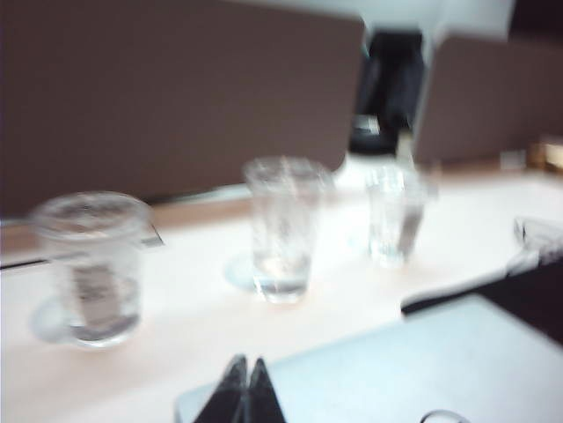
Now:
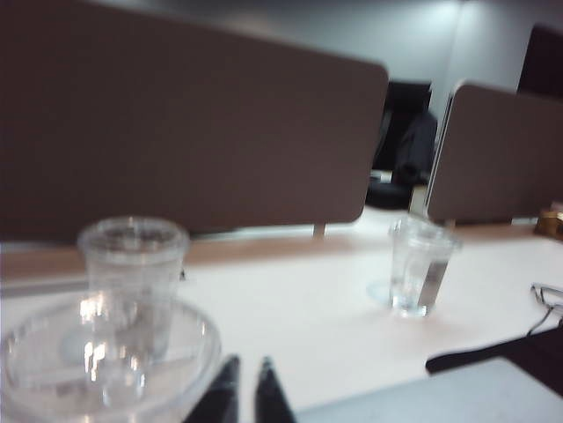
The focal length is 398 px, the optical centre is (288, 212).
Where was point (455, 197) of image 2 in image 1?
[439, 137]
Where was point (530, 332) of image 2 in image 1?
[509, 273]
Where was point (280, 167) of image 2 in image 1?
[253, 122]
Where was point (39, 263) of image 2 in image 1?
[15, 240]
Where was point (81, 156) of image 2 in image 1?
[40, 127]
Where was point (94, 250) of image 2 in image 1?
[49, 229]
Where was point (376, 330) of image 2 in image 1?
[354, 280]
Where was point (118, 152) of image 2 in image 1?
[79, 119]
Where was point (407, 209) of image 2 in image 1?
[394, 153]
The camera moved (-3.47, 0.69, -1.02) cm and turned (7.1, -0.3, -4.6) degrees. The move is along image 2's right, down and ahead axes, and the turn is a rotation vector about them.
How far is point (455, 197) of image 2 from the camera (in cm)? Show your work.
Match in image 1: (439, 137)
Lens distortion: small
Without the rotation = (439, 137) rotated by (-7.1, 0.3, 4.6) degrees = (443, 199)
Disparity in x = 443 - 455 = -12 px
Pixels from centre = 443 - 288 = 155 px
Depth = (focal length × move right - pixels from centre × move ahead) / disparity = (398 × (-3.47) - 155 × (-1.02)) / (-12) = (-1381.06 - (-158.1)) / (-12) = -1222.96 / (-12) = 101.9 cm
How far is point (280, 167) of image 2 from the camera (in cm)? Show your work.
Match in image 1: (253, 122)
Lens distortion: small
Without the rotation = (253, 122) rotated by (-7.1, 0.3, 4.6) degrees = (261, 170)
Disparity in x = 261 - 280 = -19 px
Pixels from centre = 261 - 288 = -27 px
Depth = (focal length × move right - pixels from centre × move ahead) / disparity = (398 × (-3.47) - (-27) × (-1.02)) / (-19) = (-1381.06 - 27.54) / (-19) = -1408.6 / (-19) = 74.1 cm
